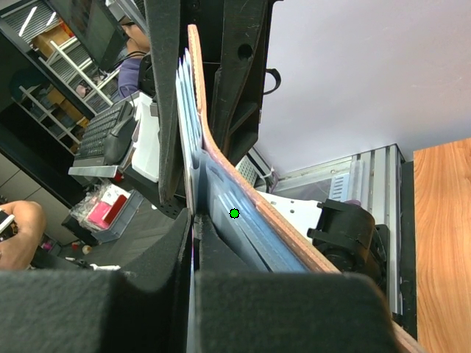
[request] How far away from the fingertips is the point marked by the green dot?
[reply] 4.4 centimetres
